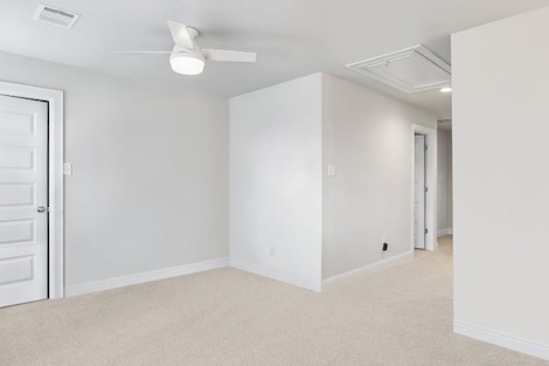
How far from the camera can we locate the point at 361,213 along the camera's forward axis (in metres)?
4.75

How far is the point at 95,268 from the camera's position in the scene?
4.14m

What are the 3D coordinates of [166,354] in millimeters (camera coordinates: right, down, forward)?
(-765, 1218, 2611)

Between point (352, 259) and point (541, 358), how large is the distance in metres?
2.25

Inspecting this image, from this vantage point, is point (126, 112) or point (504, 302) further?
point (126, 112)

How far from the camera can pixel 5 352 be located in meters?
2.65

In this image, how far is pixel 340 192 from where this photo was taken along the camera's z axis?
4.43m

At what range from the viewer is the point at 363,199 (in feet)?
15.8

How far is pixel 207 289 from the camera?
13.7 feet

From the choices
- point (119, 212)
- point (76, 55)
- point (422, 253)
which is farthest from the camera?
point (422, 253)

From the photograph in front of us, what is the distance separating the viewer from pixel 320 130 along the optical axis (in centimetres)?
417

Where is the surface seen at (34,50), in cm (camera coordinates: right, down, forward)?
(-230, -126, 354)

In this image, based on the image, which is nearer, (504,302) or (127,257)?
(504,302)

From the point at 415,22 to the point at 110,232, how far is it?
12.4 feet

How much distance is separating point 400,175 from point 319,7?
352 centimetres

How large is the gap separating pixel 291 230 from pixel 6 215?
2.99m

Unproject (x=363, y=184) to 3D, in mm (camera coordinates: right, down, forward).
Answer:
(1174, 17, 4809)

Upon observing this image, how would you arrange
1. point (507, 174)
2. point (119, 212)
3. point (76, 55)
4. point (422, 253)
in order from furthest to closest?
1. point (422, 253)
2. point (119, 212)
3. point (76, 55)
4. point (507, 174)

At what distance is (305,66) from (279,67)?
0.91 ft

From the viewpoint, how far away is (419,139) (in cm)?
649

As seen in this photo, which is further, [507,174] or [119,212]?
[119,212]

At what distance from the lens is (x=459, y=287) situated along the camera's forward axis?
2.90 metres

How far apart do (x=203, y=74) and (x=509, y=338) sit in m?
3.84
